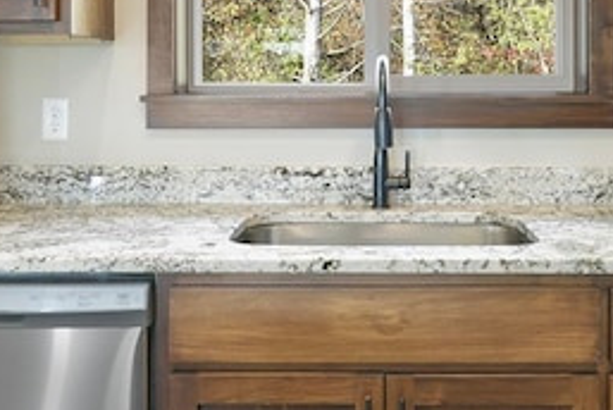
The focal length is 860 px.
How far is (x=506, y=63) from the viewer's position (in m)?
2.45

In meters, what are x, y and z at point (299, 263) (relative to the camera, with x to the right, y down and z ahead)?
(-0.01, 0.11, 1.74)

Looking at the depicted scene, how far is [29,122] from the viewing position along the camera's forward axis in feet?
8.08

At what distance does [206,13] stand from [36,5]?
59cm

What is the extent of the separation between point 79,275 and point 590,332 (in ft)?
3.38

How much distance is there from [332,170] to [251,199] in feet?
0.79

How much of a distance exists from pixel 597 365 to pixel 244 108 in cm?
117

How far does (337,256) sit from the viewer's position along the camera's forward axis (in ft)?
5.72

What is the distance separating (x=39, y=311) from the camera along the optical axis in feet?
5.77

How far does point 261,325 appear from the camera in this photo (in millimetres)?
1781

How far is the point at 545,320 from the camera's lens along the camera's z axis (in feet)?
5.72

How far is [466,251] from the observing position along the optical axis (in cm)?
175

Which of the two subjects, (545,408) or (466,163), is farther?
(466,163)

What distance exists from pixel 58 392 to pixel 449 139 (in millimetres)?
1207

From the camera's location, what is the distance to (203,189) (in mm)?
2443

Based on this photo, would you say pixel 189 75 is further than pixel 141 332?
Yes

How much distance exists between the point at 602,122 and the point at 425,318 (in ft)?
3.06

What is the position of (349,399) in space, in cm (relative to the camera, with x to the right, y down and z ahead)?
(9, 38, 178)

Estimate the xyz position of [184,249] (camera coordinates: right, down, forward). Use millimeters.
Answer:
(-250, 86, 1832)

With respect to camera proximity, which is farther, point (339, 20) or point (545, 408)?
point (339, 20)

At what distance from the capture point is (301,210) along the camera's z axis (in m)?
2.36
